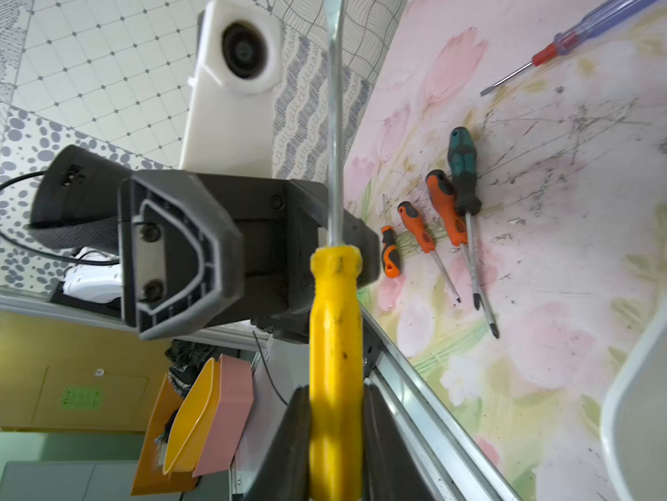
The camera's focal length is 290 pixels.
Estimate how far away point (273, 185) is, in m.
0.16
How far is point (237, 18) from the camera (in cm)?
12.7
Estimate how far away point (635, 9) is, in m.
0.25
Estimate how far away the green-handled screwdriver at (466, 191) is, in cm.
32.3
